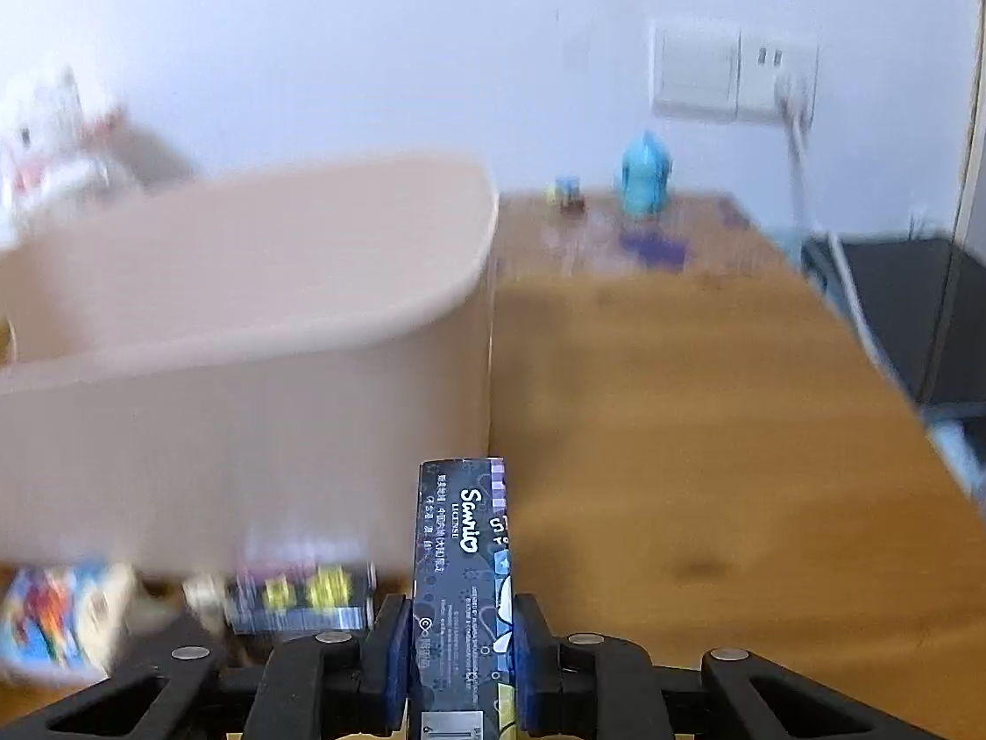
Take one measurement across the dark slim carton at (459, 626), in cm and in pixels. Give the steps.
True size: about 1.9 cm
Edge pixels: (412, 626), (514, 626)
Apparent size = 514 - 412 = 102 px
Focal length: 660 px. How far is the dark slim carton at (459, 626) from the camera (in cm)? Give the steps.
Distance from the camera = focal length * true size / apparent size = 660 * 1.9 / 102 = 12.3 cm
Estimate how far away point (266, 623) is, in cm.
22.0
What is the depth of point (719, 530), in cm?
26.3
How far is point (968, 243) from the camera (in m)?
0.566
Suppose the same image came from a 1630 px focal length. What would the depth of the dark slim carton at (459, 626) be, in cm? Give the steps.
Distance from the camera = focal length * true size / apparent size = 1630 * 1.9 / 102 = 30.4 cm
